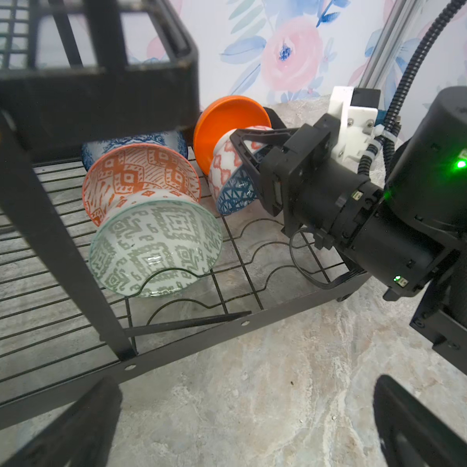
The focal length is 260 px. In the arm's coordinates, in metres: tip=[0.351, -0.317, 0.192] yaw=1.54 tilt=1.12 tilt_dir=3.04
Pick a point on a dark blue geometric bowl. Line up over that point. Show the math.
Dark blue geometric bowl: pixel (230, 193)
Going straight down, the gripper lands at: (218, 429)
Gap right in the image ≈ -0.001 m
Gap up in the image ≈ 0.200 m
Image right, in the arm's axes = (cos(yaw), sin(yaw)) = (cos(1.54), sin(1.54)) = (0.031, 1.000)
Image up, in the arm's axes = (-sin(yaw), cos(yaw)) = (-1.000, 0.031)
Move = gap right × image right + gap up × image up = -0.001 × (0.031, 1.000) + 0.200 × (-1.000, 0.031) = (-0.200, 0.005) m
Goal = tip + move = (0.351, -0.317) + (-0.200, 0.005) = (0.151, -0.312) m
Length of the move = √((-0.200)² + 0.005²) = 0.200 m
Lined up already (within 0.02 m)? 0.200 ≥ 0.02, so no
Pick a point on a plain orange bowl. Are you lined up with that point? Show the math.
Plain orange bowl: pixel (227, 117)
Going straight down, the gripper lands at: (218, 429)
Gap right in the image ≈ -0.011 m (as if seen from straight overhead; perspective puts the point's pixel right of the landing spot)
Gap up in the image ≈ 0.311 m
Image right, in the arm's axes = (cos(yaw), sin(yaw)) = (cos(1.54), sin(1.54)) = (0.031, 1.000)
Image up, in the arm's axes = (-sin(yaw), cos(yaw)) = (-1.000, 0.031)
Move = gap right × image right + gap up × image up = -0.011 × (0.031, 1.000) + 0.311 × (-1.000, 0.031) = (-0.311, -0.001) m
Goal = tip + move = (0.351, -0.317) + (-0.311, -0.001) = (0.040, -0.318) m
Length of the move = √((-0.311)² + (-0.001)²) = 0.311 m
Lined up (within 0.02 m)? 0.311 ≥ 0.02, so no
